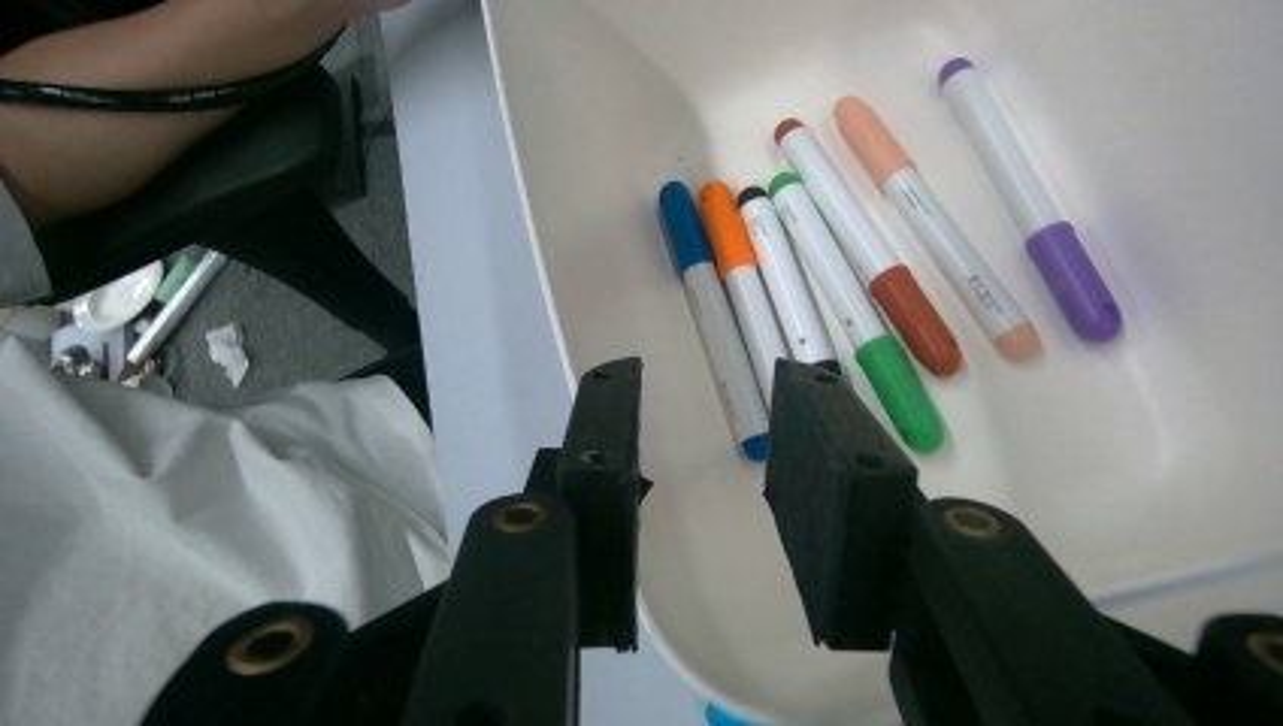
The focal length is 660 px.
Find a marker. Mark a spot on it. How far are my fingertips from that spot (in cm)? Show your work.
Where the fingertips would meet: pixel (692, 401), depth ≈ 11.2 cm
Marker: pixel (1081, 291), depth ≈ 23.9 cm
Ahead = object depth − fingertip depth = 23.9 − 11.2 = 12.7 cm
Right of the fingertips ≈ 15.3 cm
Down from the fingertips ≈ -3.3 cm
Straight-line distance = √(ahead² + right² + down²) = √(12.7² + 15.3² + (-3.3)²) = 20.2 cm
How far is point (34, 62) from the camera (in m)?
0.348
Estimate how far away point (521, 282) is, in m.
0.341
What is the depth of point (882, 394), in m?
0.254
